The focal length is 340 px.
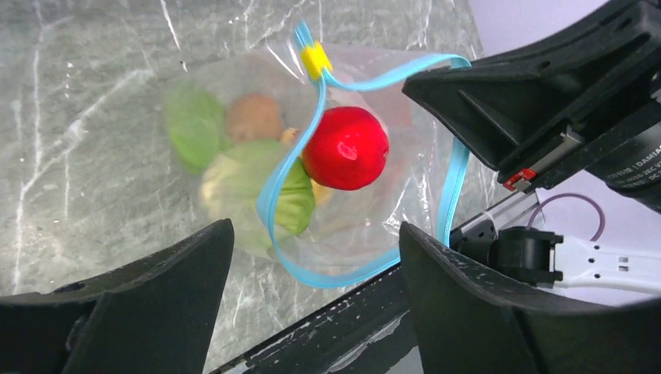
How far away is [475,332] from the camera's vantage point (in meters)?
0.071

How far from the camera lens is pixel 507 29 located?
0.656 metres

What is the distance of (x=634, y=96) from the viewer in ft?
0.497

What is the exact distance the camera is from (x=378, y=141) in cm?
26.5

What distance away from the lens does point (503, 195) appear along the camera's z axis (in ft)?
2.141

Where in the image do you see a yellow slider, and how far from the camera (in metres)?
[316, 57], 0.205 metres

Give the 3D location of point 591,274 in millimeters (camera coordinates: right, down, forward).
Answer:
(313, 103, 399)

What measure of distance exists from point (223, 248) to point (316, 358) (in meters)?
0.316

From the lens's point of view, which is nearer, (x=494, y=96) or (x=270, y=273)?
(x=494, y=96)

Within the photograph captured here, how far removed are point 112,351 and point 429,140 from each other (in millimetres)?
546

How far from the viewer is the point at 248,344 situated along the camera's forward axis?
35.8cm

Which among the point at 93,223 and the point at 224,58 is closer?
the point at 93,223

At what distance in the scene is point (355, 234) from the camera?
1.482 ft

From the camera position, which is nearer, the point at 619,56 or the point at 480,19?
the point at 619,56

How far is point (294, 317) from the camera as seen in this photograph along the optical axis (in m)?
0.390

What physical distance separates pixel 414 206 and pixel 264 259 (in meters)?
0.252

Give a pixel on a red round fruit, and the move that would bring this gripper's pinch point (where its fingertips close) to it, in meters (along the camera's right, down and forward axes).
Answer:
(345, 149), offset (0.018, -0.048, 0.106)

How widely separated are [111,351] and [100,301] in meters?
0.011

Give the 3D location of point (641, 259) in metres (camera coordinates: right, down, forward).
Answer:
(0.357, 0.081, 0.381)
